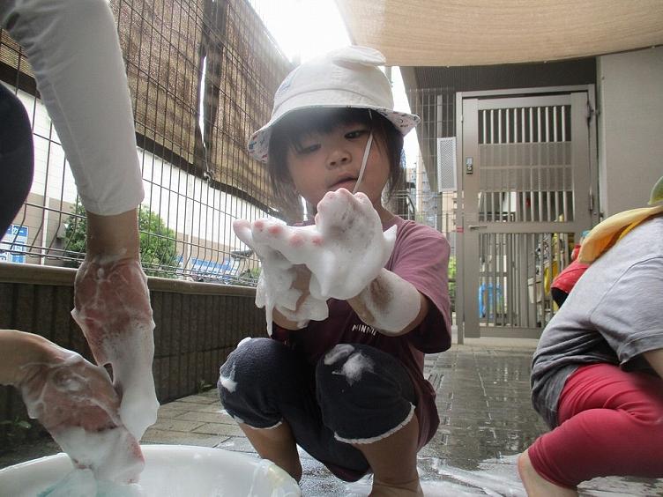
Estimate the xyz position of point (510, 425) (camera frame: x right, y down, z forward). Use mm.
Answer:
(660, 651, 1884)

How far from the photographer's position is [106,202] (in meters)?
0.79

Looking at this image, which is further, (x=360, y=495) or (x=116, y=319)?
(x=360, y=495)

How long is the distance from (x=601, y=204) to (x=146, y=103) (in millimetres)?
4174

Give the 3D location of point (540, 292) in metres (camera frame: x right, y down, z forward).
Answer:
(2.00, 0.42, 4.88)

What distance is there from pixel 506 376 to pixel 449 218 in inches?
101

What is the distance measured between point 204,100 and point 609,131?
378 cm

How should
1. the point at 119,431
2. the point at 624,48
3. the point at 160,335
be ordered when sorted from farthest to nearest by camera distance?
the point at 624,48 → the point at 160,335 → the point at 119,431

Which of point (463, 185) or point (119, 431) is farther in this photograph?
point (463, 185)

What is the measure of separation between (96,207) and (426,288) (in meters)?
0.56

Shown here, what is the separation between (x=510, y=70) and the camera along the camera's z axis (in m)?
5.77

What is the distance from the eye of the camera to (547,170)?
16.4ft

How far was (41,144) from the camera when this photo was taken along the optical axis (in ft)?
4.81

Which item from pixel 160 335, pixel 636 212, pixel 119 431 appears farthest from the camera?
pixel 160 335

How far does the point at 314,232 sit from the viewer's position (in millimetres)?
646

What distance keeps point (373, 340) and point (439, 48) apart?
373 centimetres

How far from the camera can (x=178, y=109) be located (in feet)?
7.04

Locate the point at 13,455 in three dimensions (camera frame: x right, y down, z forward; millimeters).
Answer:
(-864, 562, 1392)

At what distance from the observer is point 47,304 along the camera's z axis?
1.57m

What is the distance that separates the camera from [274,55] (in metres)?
3.01

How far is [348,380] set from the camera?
36.9 inches

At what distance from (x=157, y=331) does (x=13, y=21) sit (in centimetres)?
149

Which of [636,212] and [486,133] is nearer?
[636,212]
